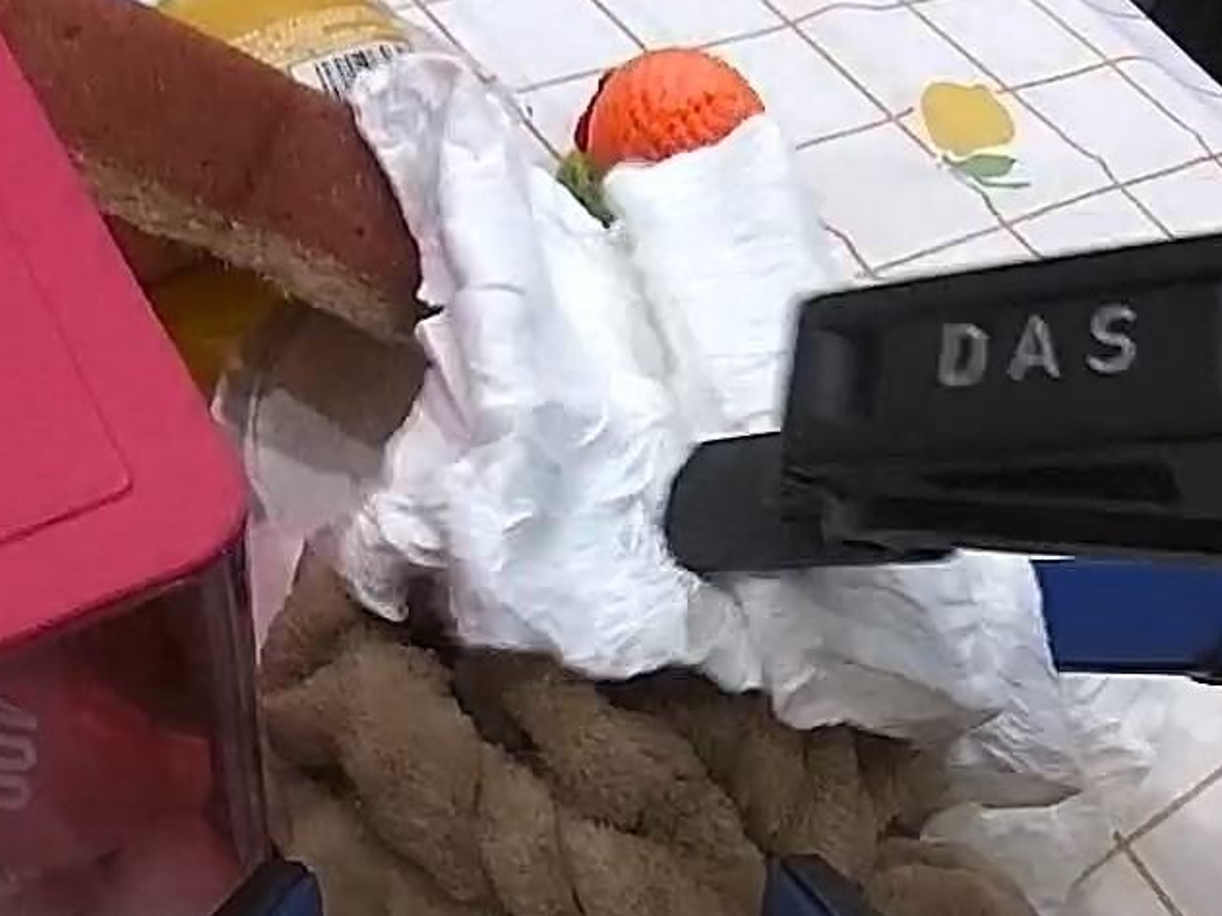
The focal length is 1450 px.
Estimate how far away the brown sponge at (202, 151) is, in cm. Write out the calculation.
True span: about 3.7 cm
Edges: (153, 256), (249, 55)
Apparent span = sqrt((249 - 153)^2 + (256 - 55)^2) = 223 px
Depth = focal length * true span / apparent span = 1450 * 3.7 / 223 = 24.1 cm
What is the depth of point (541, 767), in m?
0.192
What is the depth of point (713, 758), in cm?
19.6
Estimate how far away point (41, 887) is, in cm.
17.8
